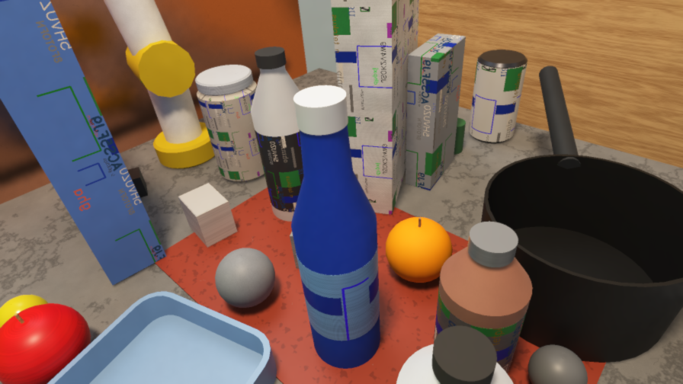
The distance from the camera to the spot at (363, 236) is 27.2cm.
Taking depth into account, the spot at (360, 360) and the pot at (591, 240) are 28.2cm apart.
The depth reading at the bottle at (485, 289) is 26.9cm.
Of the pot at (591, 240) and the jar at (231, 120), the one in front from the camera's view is the pot.
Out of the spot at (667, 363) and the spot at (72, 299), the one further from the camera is the spot at (72, 299).
